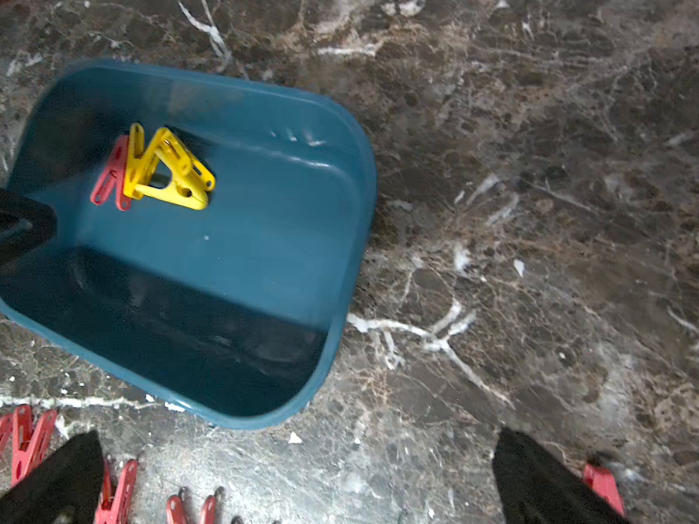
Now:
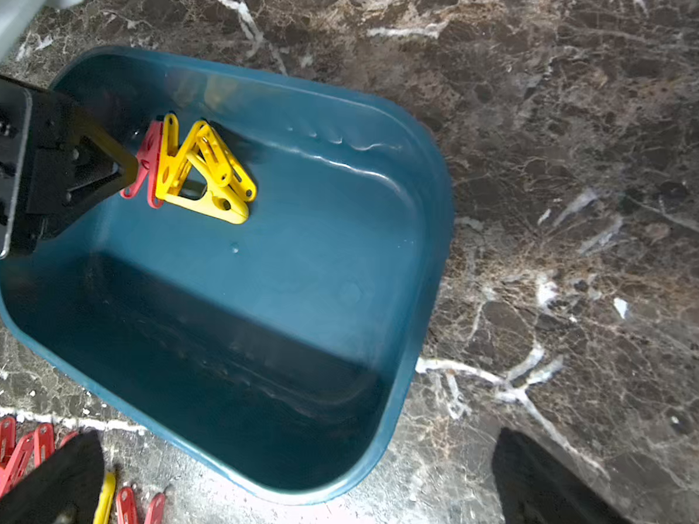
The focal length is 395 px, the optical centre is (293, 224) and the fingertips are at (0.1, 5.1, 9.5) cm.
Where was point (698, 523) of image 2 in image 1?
[581, 438]
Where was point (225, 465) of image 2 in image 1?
[192, 402]
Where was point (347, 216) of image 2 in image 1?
[297, 202]
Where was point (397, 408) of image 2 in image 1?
[332, 352]
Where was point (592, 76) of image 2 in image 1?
[494, 85]
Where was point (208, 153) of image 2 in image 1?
[171, 152]
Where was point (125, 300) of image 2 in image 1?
[103, 287]
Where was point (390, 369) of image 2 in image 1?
[326, 323]
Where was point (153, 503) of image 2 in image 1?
[125, 470]
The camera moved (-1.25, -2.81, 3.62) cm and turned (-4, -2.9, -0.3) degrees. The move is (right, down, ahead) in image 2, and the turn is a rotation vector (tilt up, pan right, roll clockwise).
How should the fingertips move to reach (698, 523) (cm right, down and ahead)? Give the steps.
Match in image 1: (581, 438)
Lens distortion: small
Corrected for the turn = (581, 438) rotated by (4, 2.9, 0.3) degrees = (601, 412)
Parallax in y = 412 - 523 = -111 px
Pixels from centre = 412 - 224 = 188 px
Depth = (focal length * move down - pixels from centre * move ahead) / parallax = (395 * (-2.81) - 188 * 3.62) / (-111) = (-1109.95 - 680.56) / (-111) = -1790.51 / (-111) = 16.1 cm
Right of the camera ≈ 16.6 cm
Down from the camera ≈ 11.4 cm
From the fingertips = (right, down, depth) - fingertips = (16.6, 11.4, 16.1) - (0.1, 5.1, 9.5) = (16.5, 6.3, 6.6) cm
Between the fingers? no
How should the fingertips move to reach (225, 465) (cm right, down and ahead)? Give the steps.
Match in image 1: (192, 402)
Lens distortion: small
Corrected for the turn = (192, 402) rotated by (4, 2.9, 0.3) degrees = (215, 368)
Parallax in y = 368 - 465 = -97 px
Pixels from centre = 368 - 224 = 144 px
Depth = (focal length * move down - pixels from centre * move ahead) / parallax = (395 * (-2.81) - 144 * 3.62) / (-97) = (-1109.95 - 521.28) / (-97) = -1631.23 / (-97) = 16.8 cm
Right of the camera ≈ -2.9 cm
Down from the camera ≈ 9.6 cm
From the fingertips = (right, down, depth) - fingertips = (-2.9, 9.6, 16.8) - (0.1, 5.1, 9.5) = (-3.0, 4.5, 7.3) cm
Between the fingers? no
